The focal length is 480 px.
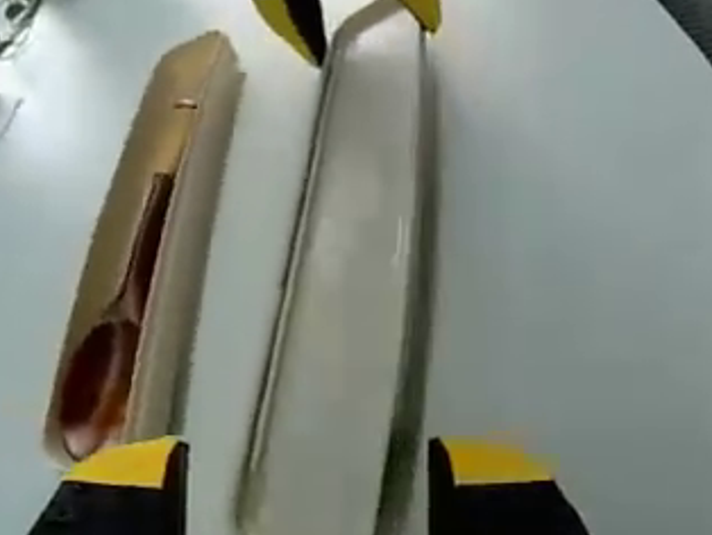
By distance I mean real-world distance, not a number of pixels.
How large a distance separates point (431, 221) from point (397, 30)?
0.379 feet

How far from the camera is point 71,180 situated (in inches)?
11.09

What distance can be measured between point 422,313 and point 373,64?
12.8 centimetres

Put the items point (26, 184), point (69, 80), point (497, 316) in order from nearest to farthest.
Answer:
point (497, 316) < point (26, 184) < point (69, 80)

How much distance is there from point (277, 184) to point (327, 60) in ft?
0.248

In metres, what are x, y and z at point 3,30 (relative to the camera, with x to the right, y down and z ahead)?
(-0.589, -0.386, 0.570)

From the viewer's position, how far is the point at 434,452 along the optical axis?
0.367 feet

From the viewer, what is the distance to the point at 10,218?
0.990 ft

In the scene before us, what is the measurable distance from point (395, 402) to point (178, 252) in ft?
0.355

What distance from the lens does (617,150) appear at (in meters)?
0.147

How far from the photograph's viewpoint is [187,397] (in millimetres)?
168

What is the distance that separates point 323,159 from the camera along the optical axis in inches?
7.72

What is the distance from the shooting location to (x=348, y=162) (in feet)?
0.625

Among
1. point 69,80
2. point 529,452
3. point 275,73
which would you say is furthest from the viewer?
point 69,80

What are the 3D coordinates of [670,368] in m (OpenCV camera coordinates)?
(0.089, 0.030, 0.113)

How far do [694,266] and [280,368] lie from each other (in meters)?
0.139

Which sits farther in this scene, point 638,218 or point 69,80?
point 69,80

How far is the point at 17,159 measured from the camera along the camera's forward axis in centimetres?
35.3

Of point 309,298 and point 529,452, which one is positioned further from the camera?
point 309,298

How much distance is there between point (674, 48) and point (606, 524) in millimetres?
179

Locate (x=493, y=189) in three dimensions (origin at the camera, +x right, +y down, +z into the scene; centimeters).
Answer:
(4.8, -2.6, 16.0)

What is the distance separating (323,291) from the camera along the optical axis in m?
0.167

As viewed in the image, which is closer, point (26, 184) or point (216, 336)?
point (216, 336)
